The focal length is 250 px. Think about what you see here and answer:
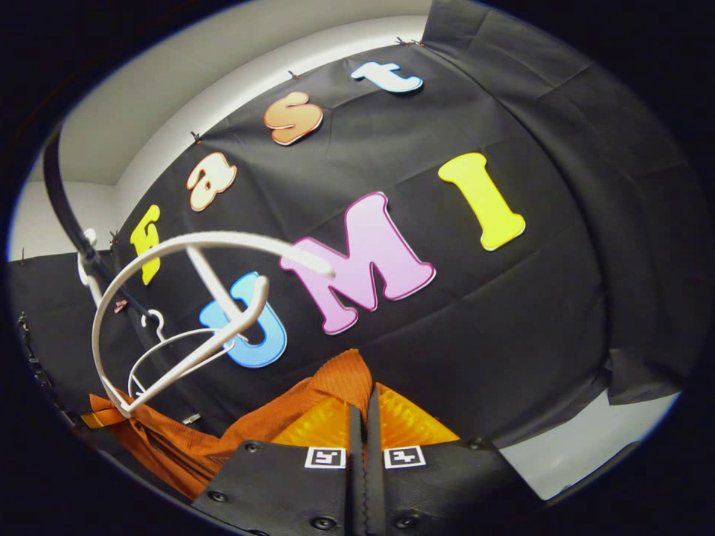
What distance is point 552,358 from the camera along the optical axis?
0.486m

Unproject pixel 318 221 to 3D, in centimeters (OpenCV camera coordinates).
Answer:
(-10.3, -13.8, 60.9)

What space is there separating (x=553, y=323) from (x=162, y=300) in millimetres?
1356

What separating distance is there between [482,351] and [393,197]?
1.661 ft

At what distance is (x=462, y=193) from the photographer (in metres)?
0.543

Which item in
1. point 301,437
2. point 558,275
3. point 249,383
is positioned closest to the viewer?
point 301,437

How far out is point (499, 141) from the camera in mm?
528

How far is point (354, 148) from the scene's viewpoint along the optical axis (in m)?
0.607

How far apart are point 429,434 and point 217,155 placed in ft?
3.282

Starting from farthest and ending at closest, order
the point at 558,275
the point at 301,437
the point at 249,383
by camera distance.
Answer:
the point at 249,383, the point at 558,275, the point at 301,437

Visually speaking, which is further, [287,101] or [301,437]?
[287,101]

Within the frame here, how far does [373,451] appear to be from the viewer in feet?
0.221

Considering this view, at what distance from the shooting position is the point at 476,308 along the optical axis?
0.526 metres

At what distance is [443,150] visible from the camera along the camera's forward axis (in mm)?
560

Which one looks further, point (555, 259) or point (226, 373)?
point (226, 373)

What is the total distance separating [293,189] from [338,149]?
0.619ft

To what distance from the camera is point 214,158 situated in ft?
2.255

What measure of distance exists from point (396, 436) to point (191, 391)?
40.56 inches

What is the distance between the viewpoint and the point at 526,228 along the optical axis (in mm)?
512

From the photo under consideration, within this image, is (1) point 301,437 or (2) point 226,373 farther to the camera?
(2) point 226,373

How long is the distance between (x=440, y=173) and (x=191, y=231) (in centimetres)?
82.5

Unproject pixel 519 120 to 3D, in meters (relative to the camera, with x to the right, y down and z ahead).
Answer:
(0.542, -0.578, 0.507)

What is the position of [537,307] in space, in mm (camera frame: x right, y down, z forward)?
(483, 116, 500)
